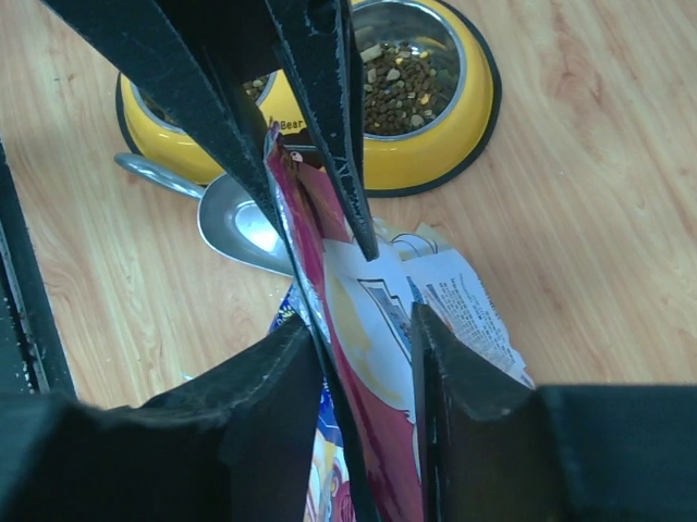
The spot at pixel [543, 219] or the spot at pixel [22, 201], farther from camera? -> the spot at pixel [22, 201]
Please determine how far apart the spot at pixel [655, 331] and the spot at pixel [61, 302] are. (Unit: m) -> 0.56 m
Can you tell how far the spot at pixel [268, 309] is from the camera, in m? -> 0.44 m
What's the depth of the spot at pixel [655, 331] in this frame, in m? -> 0.40 m
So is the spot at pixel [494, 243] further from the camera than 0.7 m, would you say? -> no
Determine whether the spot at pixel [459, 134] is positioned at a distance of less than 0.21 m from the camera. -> no
